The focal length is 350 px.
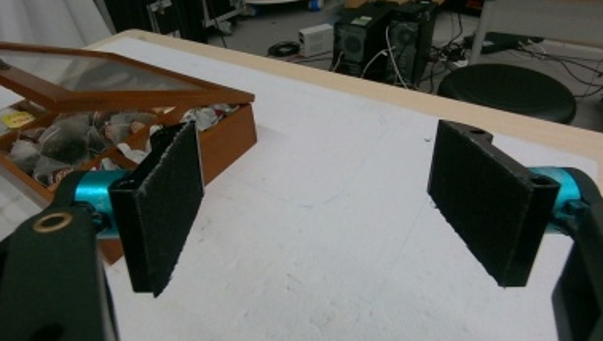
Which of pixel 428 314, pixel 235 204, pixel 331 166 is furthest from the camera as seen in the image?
pixel 331 166

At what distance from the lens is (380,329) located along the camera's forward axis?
0.235 meters

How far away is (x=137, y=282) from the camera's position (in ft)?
0.247

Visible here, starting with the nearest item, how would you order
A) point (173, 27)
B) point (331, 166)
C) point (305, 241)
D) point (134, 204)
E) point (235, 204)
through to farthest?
point (134, 204)
point (305, 241)
point (235, 204)
point (331, 166)
point (173, 27)

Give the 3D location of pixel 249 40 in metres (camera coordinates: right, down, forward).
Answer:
(-0.378, -0.945, 2.480)

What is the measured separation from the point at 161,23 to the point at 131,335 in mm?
2164

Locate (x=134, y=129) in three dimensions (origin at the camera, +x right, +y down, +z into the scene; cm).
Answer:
(-16.7, -4.1, 34.0)

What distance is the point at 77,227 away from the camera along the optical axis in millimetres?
63

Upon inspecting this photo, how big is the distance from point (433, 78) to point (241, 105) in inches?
66.55

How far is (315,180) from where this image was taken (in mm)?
345

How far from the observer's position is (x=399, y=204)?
0.316m

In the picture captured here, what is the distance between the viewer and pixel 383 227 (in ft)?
0.979

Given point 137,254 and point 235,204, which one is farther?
point 235,204

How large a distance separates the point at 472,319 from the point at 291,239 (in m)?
0.141

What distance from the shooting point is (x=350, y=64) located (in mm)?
1664

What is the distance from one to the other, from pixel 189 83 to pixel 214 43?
225.3cm

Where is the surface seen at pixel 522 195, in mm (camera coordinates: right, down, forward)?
(45, 5, 73)

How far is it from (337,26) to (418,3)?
488mm

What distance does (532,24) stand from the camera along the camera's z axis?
1489mm

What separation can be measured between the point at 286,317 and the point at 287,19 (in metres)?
2.837

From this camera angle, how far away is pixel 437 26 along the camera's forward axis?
2316 millimetres

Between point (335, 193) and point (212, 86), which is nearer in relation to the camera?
point (335, 193)

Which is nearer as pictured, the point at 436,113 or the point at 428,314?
the point at 428,314
